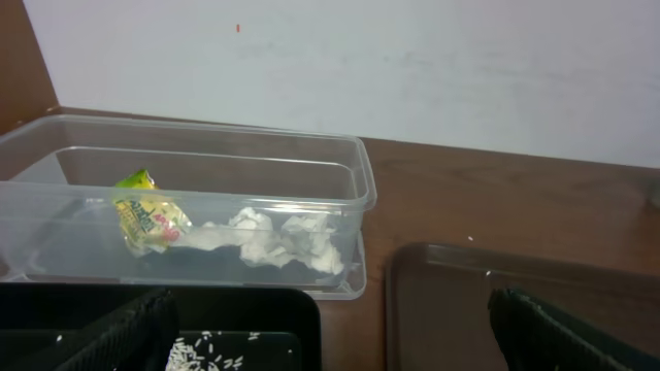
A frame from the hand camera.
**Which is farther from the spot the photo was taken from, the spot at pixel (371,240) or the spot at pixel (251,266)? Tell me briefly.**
The spot at pixel (371,240) is further.

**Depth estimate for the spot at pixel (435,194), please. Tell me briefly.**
47 cm or so.

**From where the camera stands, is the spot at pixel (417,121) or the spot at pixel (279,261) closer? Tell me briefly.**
Looks like the spot at pixel (279,261).

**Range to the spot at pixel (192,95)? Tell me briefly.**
Somewhere near 60 cm.

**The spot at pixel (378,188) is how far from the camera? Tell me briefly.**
It's roughly 47 cm from the lens.

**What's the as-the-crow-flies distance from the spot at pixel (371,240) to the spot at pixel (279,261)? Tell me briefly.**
Roughly 12 cm in a straight line.

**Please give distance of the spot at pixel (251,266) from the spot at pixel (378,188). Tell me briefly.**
23 cm or so.

